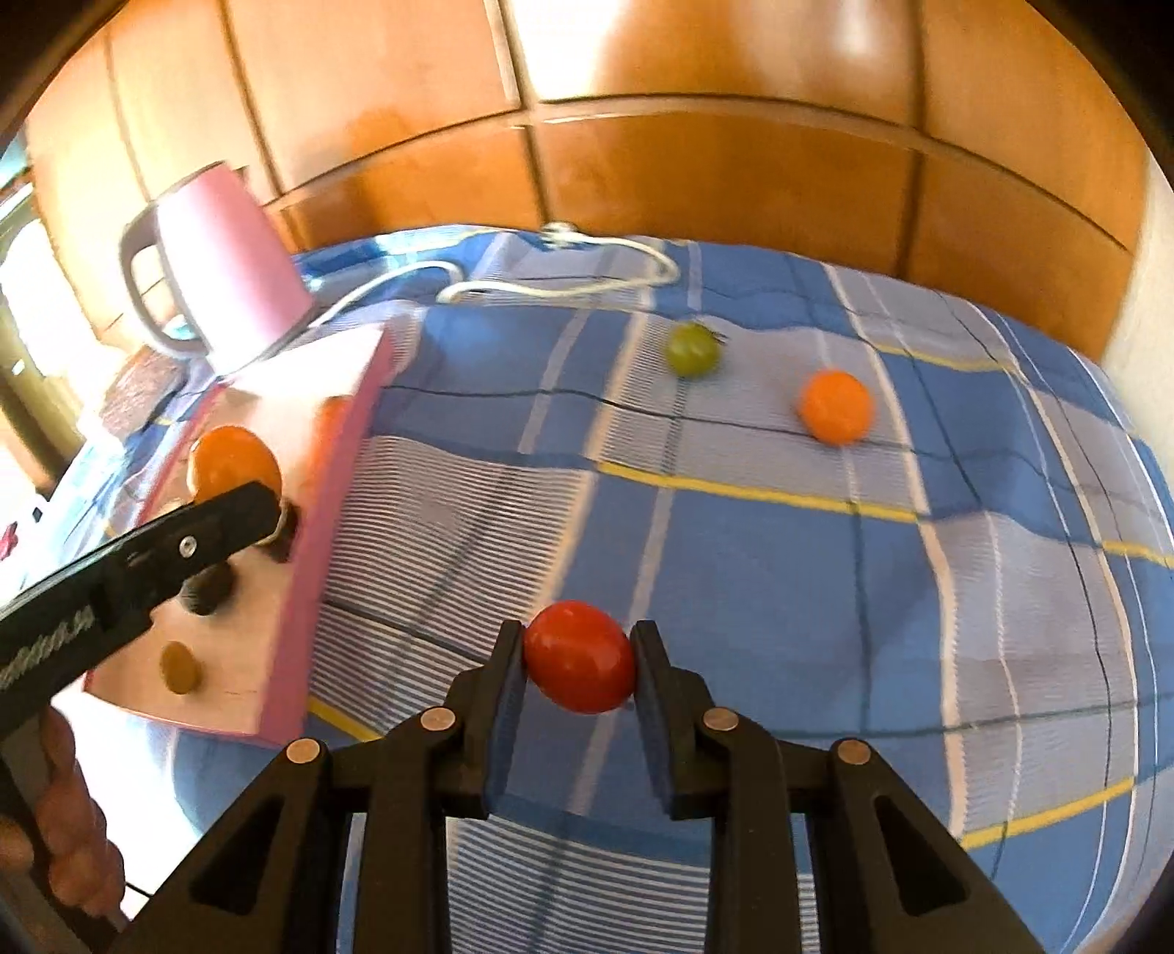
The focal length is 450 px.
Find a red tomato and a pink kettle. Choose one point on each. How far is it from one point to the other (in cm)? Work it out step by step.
Red tomato: pixel (580, 660), depth ≈ 10.1 cm
Pink kettle: pixel (238, 289), depth ≈ 31.7 cm
Gap across the image ≈ 42.5 cm
Depth gap = 31.7 - 10.1 = 21.6 cm
Distance = sqrt(gap across the image^2 + depth gap^2) = sqrt(42.5^2 + 21.6^2) = 47.7 cm
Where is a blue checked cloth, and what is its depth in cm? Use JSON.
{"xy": [955, 588], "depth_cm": 14.6}
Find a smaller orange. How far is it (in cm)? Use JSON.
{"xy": [833, 405], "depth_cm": 19.5}
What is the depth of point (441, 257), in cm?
43.4
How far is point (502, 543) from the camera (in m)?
0.20
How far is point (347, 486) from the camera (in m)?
0.23
